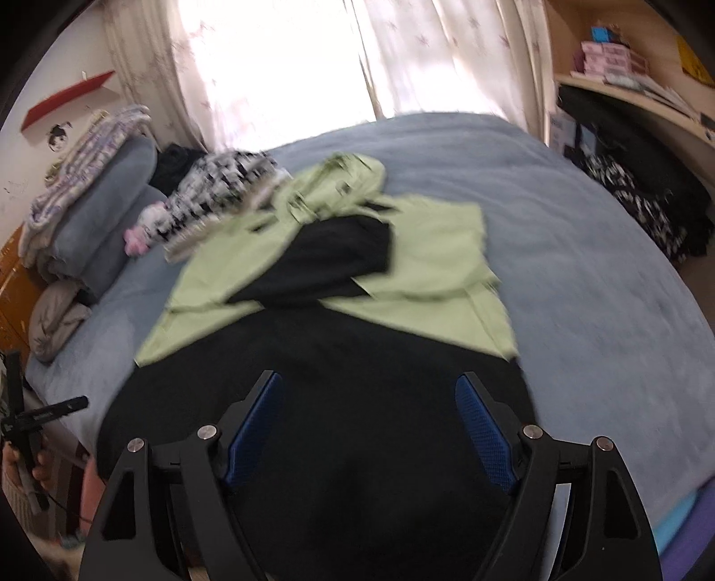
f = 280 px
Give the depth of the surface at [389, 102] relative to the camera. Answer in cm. 130.7 cm
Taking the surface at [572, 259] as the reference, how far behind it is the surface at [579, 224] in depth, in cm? 5.5 cm
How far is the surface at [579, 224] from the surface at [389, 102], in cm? 140.1 cm
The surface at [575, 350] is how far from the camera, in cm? 27.2 cm
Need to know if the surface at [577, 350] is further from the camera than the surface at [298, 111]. Nope
